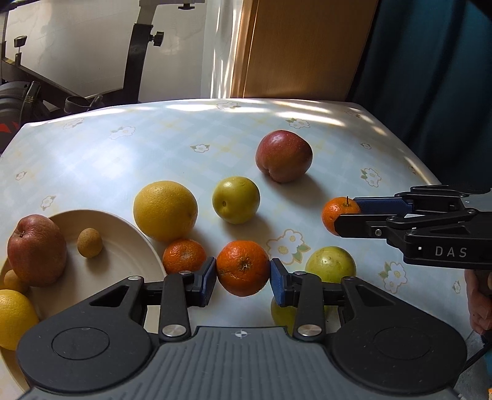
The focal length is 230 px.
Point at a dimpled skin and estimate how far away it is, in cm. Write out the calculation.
Position in the image: (243, 264)
Edge pixels: (240, 240), (245, 296)
Span in the image = sqrt((245 - 240)^2 + (296 - 240)^2) = 56 px
Actual span: about 3.7 cm
Distance from the camera = focal length * actual span / span in the image = 230 * 3.7 / 56 = 15.2 cm
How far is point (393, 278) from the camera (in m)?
0.218
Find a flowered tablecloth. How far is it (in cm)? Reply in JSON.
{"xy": [123, 160], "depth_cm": 28.3}
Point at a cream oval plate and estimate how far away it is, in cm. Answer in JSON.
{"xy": [123, 255], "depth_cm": 19.2}
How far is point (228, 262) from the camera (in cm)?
14.1
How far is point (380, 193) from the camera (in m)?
0.307
